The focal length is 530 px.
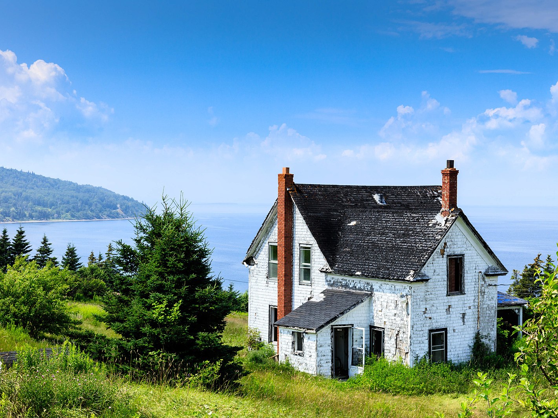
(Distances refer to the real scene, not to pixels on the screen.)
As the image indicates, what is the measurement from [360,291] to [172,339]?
11980 millimetres

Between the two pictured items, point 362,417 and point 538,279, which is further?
point 362,417

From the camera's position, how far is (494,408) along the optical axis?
24.1 feet

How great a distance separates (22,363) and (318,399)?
7.86 meters

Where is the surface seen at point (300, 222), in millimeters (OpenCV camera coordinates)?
(1061, 662, 26209)

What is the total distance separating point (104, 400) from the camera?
8905mm

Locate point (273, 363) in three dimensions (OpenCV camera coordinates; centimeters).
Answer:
(-25, 686, 2356)

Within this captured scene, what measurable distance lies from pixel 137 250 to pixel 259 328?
13495 mm

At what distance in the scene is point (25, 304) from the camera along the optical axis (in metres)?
21.2

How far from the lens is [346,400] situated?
625 inches

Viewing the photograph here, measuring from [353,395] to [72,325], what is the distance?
12282 millimetres

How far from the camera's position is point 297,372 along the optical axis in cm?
2237

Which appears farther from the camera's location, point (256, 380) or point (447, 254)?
point (447, 254)

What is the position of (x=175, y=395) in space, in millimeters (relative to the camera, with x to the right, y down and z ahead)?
(-2007, 3632, 10296)

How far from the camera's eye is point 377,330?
23.2 metres

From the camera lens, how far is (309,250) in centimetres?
2604

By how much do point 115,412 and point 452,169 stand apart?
19387 millimetres

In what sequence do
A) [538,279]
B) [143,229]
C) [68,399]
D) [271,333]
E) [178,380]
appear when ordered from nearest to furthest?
[538,279]
[68,399]
[178,380]
[143,229]
[271,333]

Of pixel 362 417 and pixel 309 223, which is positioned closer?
pixel 362 417

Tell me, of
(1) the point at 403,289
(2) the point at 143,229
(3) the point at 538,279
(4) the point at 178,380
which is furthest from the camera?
(1) the point at 403,289

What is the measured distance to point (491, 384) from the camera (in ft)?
66.3

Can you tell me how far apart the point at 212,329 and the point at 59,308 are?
33.3ft

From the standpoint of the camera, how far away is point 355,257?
81.0 ft
